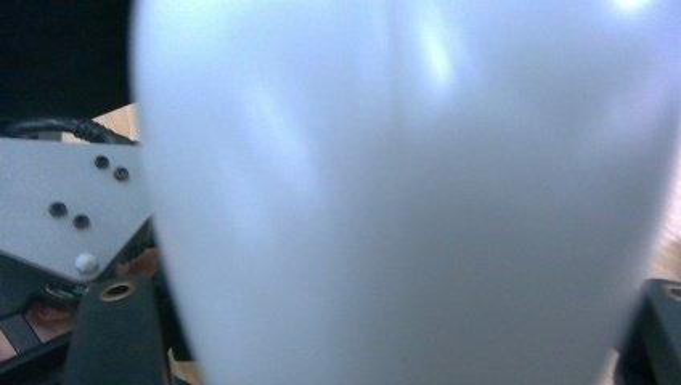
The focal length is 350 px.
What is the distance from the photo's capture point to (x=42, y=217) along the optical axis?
0.363 ft

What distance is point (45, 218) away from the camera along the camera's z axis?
0.364 feet

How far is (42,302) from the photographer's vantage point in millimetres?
137

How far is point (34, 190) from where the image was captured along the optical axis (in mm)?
112

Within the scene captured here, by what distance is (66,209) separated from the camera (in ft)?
0.376

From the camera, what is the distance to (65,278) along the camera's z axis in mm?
110

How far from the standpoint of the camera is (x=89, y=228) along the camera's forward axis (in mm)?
117

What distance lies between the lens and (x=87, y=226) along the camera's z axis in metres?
0.117
